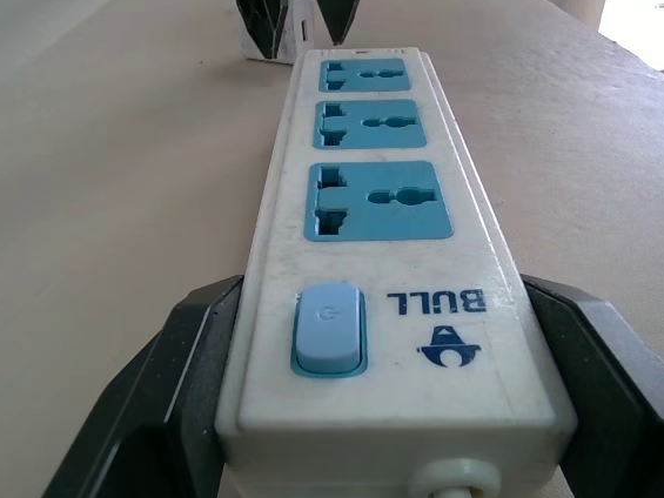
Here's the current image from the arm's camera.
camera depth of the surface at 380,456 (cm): 7
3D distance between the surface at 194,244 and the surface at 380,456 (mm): 108
